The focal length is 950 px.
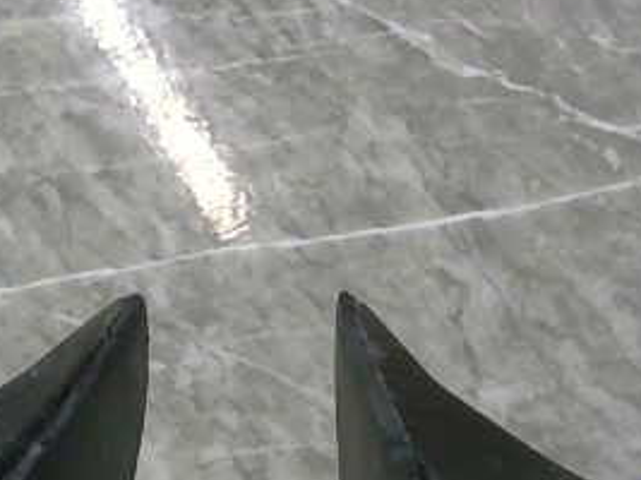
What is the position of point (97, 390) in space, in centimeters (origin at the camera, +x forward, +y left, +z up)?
(11.1, 2.6, -1.8)

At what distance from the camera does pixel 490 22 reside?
0.39 metres

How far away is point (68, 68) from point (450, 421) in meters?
0.30

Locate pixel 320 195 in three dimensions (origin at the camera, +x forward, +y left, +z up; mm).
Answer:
(366, 0, 17)

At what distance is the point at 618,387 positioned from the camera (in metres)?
0.36

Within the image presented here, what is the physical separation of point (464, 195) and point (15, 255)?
0.569 ft

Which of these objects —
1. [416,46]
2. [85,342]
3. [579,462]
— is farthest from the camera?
[416,46]

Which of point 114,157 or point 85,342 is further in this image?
point 114,157

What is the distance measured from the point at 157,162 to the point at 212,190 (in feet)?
0.08

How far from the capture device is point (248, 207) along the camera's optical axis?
0.36m

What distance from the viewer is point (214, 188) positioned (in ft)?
1.19

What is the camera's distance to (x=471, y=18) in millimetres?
388

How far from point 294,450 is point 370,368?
0.793ft

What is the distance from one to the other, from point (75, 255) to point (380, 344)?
0.825ft

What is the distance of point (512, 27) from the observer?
389 millimetres

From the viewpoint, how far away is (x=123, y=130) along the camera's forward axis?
363 mm

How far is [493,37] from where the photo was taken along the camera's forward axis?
0.39 metres

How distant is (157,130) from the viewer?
1.197 feet

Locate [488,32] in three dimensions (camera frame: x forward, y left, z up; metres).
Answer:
(0.387, -0.068, 0.085)

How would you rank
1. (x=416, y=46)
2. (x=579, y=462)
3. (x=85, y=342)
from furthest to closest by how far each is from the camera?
1. (x=416, y=46)
2. (x=579, y=462)
3. (x=85, y=342)

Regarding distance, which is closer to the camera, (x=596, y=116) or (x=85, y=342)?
(x=85, y=342)
